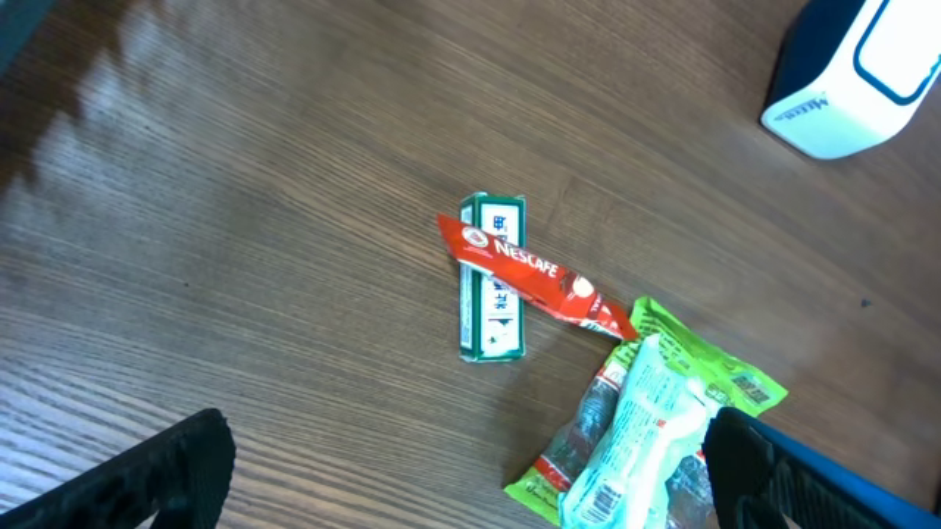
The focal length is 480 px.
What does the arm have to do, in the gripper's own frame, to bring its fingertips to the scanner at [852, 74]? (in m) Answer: Measured from the fingertips in the gripper's own frame, the scanner at [852, 74] lies 0.265m right, 0.047m up and 0.284m forward.
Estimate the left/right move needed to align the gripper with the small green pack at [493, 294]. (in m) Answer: Roughly 0.012m right for the small green pack at [493, 294].
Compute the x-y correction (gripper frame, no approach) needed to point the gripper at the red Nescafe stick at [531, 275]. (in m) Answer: The in-plane displacement from the gripper axis to the red Nescafe stick at [531, 275] amounts to 0.035m right and 0.055m down.
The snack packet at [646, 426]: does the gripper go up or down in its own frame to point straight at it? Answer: In the gripper's own frame, the vertical direction toward the snack packet at [646, 426] is down.
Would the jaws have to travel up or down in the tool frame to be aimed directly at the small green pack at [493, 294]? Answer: In the gripper's own frame, the vertical direction toward the small green pack at [493, 294] is down.
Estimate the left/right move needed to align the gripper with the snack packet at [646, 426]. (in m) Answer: Roughly 0.101m right for the snack packet at [646, 426].
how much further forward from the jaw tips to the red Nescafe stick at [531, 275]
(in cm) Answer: About 17.6cm, forward only.
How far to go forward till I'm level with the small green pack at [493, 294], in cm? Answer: 16.6cm.
